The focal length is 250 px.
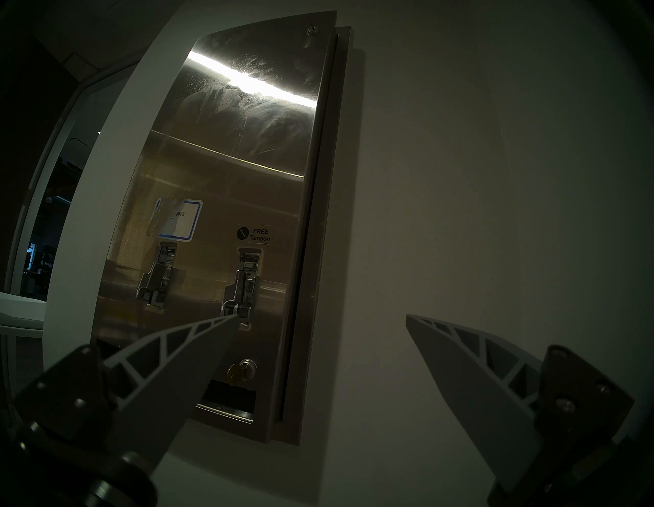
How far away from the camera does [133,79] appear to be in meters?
0.558

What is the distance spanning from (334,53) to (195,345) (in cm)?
50.7

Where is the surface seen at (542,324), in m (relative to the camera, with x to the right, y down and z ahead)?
(0.271, 0.090, 0.264)

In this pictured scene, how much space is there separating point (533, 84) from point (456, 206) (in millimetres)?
308

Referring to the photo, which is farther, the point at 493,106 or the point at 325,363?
the point at 493,106

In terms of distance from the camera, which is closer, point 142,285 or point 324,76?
point 142,285

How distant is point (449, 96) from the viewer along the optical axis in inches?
14.42

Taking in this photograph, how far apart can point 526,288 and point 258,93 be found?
46.4 cm

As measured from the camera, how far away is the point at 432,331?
87mm

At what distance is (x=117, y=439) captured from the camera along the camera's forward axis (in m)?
0.047

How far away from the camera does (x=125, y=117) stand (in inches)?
20.01

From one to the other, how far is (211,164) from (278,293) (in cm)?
21.0

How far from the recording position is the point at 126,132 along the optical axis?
0.488 m

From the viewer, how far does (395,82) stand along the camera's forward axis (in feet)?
1.279

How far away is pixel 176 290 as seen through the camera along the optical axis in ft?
0.975

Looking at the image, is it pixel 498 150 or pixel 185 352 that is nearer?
pixel 185 352

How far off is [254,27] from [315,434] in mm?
682

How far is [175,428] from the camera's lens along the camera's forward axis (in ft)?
0.227

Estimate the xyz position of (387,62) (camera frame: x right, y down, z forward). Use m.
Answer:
(0.115, -0.338, 0.405)

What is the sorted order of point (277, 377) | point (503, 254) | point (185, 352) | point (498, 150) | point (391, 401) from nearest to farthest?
point (185, 352), point (277, 377), point (391, 401), point (503, 254), point (498, 150)

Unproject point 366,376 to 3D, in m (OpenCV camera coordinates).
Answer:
(0.052, 0.148, 0.286)

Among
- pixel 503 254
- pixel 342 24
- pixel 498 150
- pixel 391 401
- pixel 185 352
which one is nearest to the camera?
pixel 185 352

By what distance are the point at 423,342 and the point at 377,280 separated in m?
0.222
